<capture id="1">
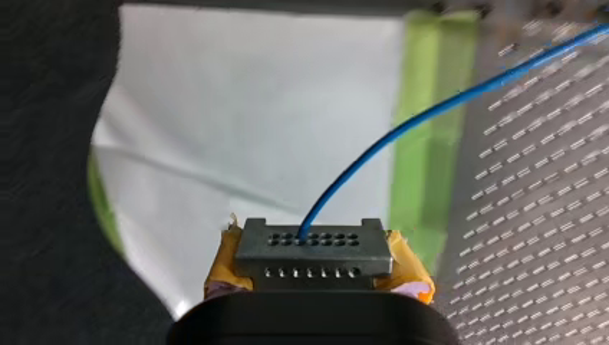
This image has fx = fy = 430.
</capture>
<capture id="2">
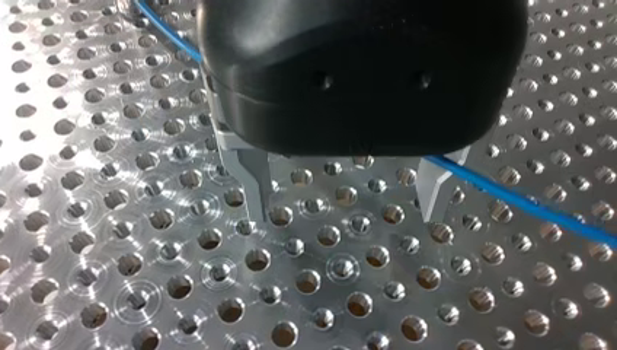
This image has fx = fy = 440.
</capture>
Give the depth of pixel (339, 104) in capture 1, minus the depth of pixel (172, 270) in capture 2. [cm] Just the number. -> 21.4
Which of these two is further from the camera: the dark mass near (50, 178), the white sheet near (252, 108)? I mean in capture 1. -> dark mass
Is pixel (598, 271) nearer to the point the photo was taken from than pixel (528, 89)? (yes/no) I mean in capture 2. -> yes
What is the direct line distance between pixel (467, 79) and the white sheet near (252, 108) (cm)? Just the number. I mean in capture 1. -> 19.5
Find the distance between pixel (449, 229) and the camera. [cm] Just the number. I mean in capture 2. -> 17.6
